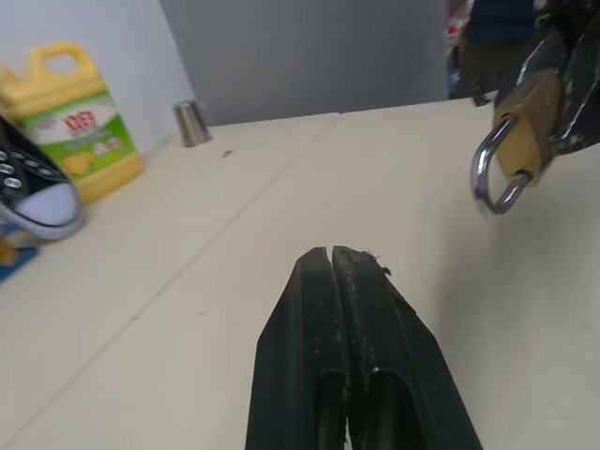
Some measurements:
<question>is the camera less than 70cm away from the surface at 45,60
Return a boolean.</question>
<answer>true</answer>
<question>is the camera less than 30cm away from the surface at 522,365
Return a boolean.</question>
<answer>true</answer>
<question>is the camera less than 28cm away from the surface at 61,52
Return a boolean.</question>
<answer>false</answer>
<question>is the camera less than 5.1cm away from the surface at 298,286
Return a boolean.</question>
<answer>false</answer>
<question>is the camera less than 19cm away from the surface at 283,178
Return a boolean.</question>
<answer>false</answer>
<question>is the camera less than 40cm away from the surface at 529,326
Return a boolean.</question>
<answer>true</answer>
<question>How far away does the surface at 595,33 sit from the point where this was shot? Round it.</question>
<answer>~10cm</answer>
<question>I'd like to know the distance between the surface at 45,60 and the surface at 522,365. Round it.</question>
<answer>~61cm</answer>
